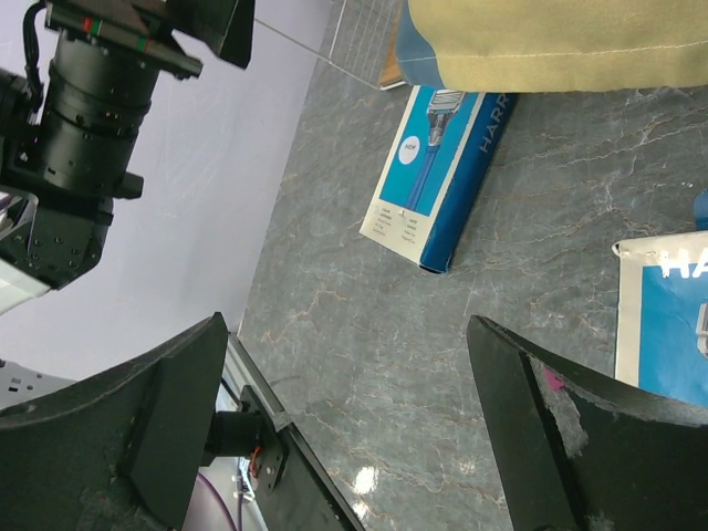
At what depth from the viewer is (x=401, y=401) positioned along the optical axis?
0.400m

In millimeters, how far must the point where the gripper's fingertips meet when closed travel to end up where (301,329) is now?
469

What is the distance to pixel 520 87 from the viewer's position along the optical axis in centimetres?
22.5

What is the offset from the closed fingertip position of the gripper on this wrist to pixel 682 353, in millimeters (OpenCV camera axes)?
(154, 19, 49)

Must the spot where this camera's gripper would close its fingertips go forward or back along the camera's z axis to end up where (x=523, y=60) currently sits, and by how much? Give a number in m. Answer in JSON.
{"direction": "forward", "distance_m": 0.065}

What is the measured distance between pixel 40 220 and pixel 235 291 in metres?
0.607

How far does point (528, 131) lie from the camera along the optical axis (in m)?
0.341

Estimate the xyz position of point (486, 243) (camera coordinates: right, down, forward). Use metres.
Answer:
(0.110, -0.018, 0.354)

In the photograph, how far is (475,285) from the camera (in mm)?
355

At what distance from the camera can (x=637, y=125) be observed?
0.269 m

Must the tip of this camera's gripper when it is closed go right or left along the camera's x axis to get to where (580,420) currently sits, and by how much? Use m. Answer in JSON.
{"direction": "right", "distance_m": 0.043}

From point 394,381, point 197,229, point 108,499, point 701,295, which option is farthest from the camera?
point 197,229

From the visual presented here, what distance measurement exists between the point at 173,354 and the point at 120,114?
0.779 feet

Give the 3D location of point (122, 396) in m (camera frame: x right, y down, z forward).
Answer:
(-0.045, 0.025, 0.083)

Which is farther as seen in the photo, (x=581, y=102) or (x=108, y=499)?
(x=581, y=102)

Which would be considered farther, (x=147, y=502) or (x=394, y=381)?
(x=394, y=381)

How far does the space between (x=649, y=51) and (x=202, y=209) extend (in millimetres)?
775

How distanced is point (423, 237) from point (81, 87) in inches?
10.43

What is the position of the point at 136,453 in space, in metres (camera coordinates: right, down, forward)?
(-0.044, 0.038, 0.087)

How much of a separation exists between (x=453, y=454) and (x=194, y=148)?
2.287 feet

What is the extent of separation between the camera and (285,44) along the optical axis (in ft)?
2.723

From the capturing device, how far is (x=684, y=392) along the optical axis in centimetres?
19.4

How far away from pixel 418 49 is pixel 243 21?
10.8 centimetres

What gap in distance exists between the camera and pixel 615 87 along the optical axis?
0.635 feet

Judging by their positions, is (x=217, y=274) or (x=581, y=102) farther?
(x=217, y=274)

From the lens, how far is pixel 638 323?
21.5 centimetres

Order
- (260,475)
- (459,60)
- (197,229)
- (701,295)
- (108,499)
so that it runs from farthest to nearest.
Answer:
1. (197,229)
2. (260,475)
3. (459,60)
4. (701,295)
5. (108,499)
